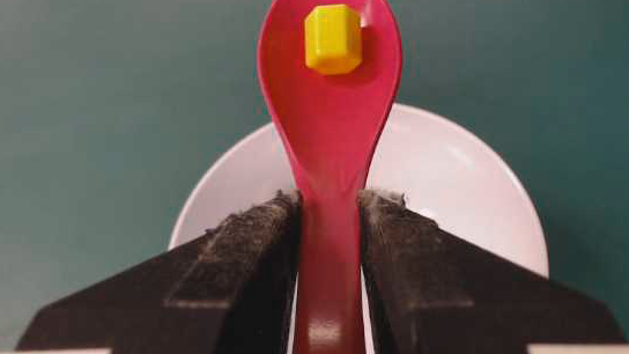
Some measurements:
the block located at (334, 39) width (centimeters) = 1
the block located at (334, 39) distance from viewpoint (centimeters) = 15
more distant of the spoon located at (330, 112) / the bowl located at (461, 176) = bowl
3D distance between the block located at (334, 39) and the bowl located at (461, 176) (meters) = 0.20
